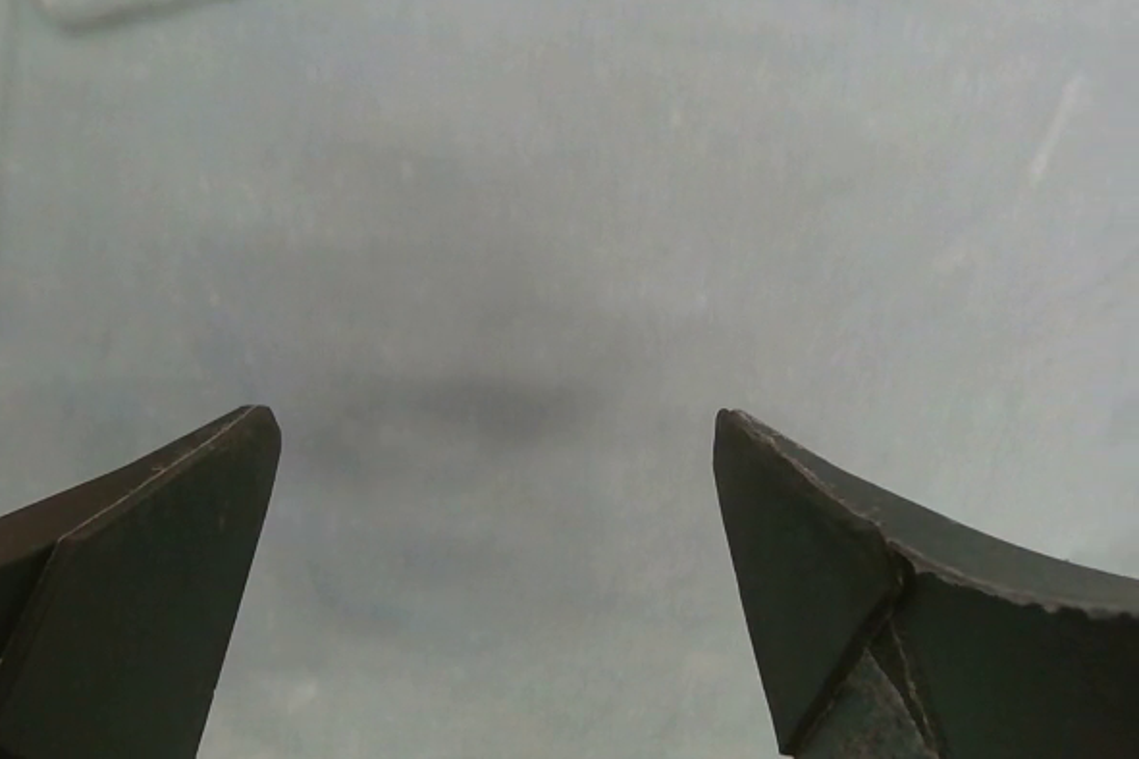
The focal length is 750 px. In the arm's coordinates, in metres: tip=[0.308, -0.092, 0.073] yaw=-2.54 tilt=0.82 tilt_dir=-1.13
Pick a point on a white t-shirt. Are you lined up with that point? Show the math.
White t-shirt: pixel (511, 201)
Where the gripper would land if it went straight down: (464, 382)
Gap right in the picture ≈ 0.012 m
Gap up in the picture ≈ 0.050 m
Picture right, in the arm's axes = (cos(yaw), sin(yaw)) = (cos(-2.54), sin(-2.54)) = (-0.824, -0.566)
Picture up, in the arm's axes = (-sin(yaw), cos(yaw)) = (0.566, -0.824)
Move = gap right · picture right + gap up · picture up = 0.012 · (-0.824, -0.566) + 0.050 · (0.566, -0.824) = (0.018, -0.048) m
Goal = tip + move = (0.308, -0.092) + (0.018, -0.048) = (0.326, -0.140) m
Distance to move = √(0.018² + (-0.048)²) = 0.051 m
Lined up (within 0.02 m)? 0.051 ≥ 0.02, so no
